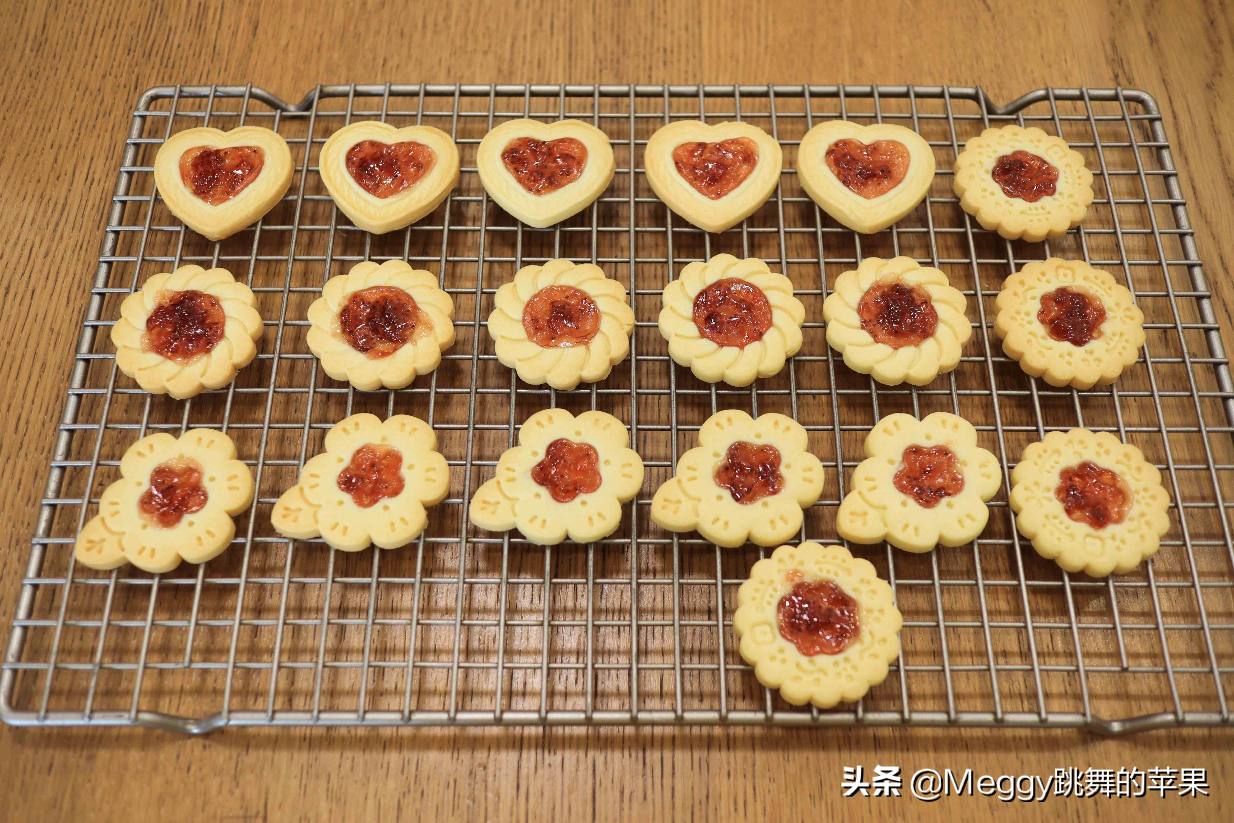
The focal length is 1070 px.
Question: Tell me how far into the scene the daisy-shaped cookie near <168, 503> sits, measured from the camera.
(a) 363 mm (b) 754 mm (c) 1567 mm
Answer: a

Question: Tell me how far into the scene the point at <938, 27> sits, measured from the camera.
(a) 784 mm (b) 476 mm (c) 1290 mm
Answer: b

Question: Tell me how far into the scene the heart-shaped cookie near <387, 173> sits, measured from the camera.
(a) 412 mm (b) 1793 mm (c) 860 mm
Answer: a

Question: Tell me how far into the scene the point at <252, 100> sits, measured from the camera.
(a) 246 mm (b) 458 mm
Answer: b

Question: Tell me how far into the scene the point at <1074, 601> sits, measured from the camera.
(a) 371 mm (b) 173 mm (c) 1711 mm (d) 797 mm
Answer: a

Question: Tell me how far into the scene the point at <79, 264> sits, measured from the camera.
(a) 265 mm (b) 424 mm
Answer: b

